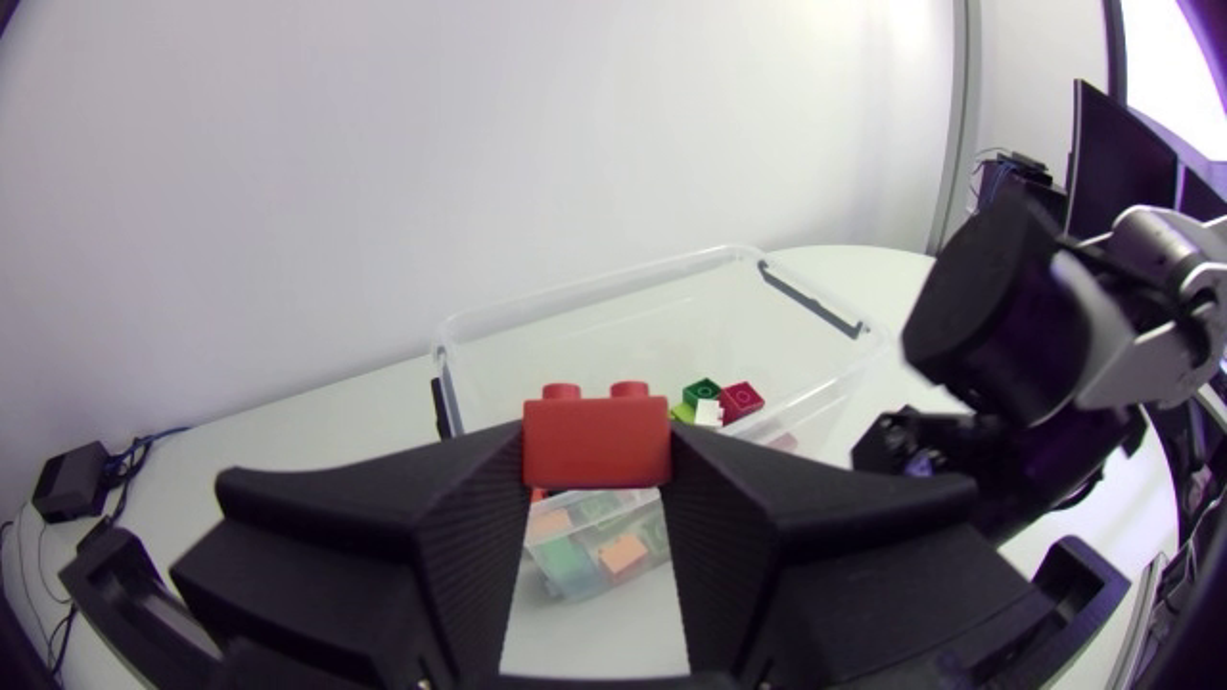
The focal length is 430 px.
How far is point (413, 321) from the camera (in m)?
0.56
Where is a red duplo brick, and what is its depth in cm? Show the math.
Position in the image: (595, 437)
Opposite edges: (595, 400), (597, 488)
Span in pixels = sqrt((597 - 595)^2 + (488 - 400)^2) = 88 px
Physical span: about 2.0 cm
Depth = focal length * physical span / span in pixels = 430 * 2.0 / 88 = 9.8 cm
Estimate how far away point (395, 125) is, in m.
0.43
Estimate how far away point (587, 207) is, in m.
0.60
